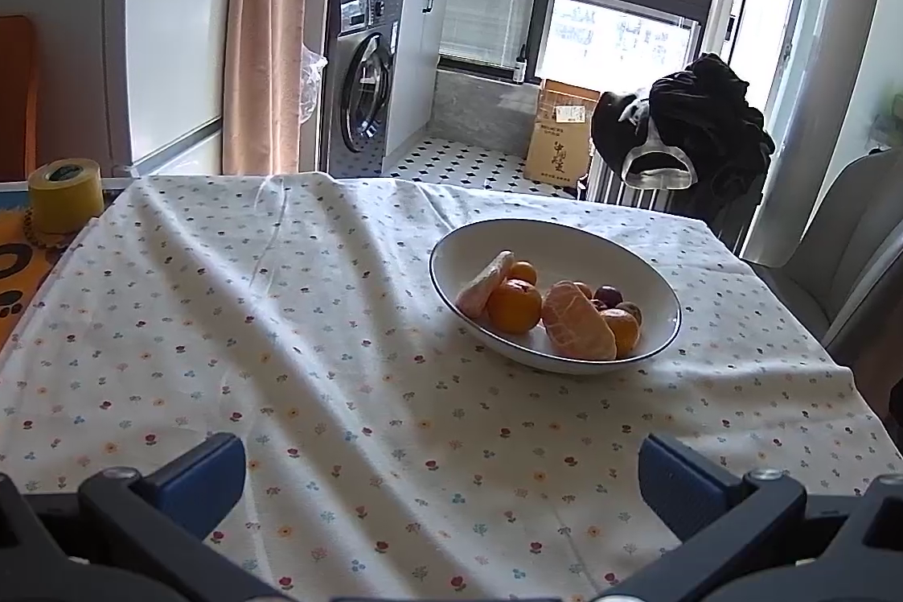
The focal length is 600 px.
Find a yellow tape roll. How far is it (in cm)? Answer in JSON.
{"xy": [64, 188], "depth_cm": 48.2}
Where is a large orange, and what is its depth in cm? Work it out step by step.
Pixel: (515, 305)
Edge pixels: (487, 302), (540, 309)
Size in pixels = sqrt((540 - 487)**2 + (309 - 302)**2) = 53 px
Actual size ~ 4.0 cm
Depth = focal length * actual size / size in pixels = 600 * 4.0 / 53 = 45.3 cm
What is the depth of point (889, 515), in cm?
6.9
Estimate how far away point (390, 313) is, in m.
0.458
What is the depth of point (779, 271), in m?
1.330
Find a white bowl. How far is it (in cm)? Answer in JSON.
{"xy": [560, 250], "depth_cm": 54.1}
